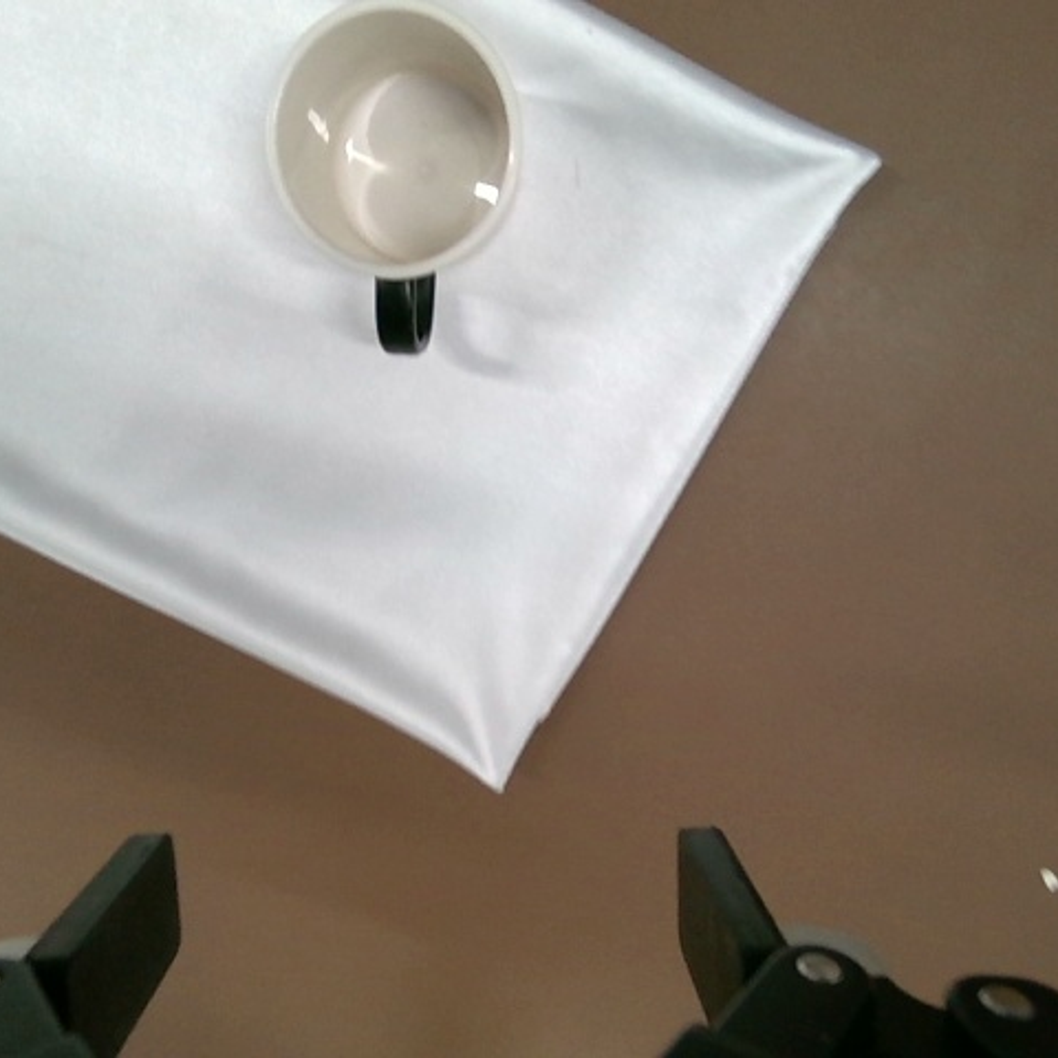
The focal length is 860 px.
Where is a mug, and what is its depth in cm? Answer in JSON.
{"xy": [395, 115], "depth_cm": 38.4}
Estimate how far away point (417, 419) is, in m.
0.418
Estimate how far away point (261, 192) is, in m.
0.397
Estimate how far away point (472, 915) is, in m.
0.495
